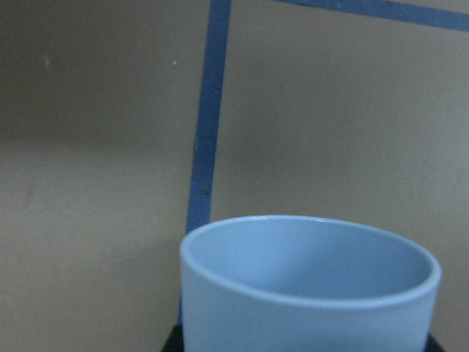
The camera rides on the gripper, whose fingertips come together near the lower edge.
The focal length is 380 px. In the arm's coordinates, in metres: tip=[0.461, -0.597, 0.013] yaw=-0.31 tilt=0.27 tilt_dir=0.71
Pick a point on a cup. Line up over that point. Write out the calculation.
Cup: pixel (306, 312)
Where the gripper would land: (294, 336)
Error right in the image ≈ -0.007 m (measured parallel to the ground, though from here the point appears right of the landing spot)
Error up in the image ≈ 0.018 m
Image right, in the arm's axes = (cos(yaw), sin(yaw)) = (cos(-0.31), sin(-0.31)) = (0.952, -0.305)
Image up, in the arm's axes = (-sin(yaw), cos(yaw)) = (0.305, 0.952)
Move = error right × image right + error up × image up = -0.007 × (0.952, -0.305) + 0.018 × (0.305, 0.952) = (-0.001, 0.019) m
New position = tip + move = (0.461, -0.597) + (-0.001, 0.019) = (0.460, -0.578) m
Distance to move = √((-0.001)² + 0.019²) = 0.019 m
Lined up to begin with (within 0.02 m)? 0.019 < 0.02, so yes
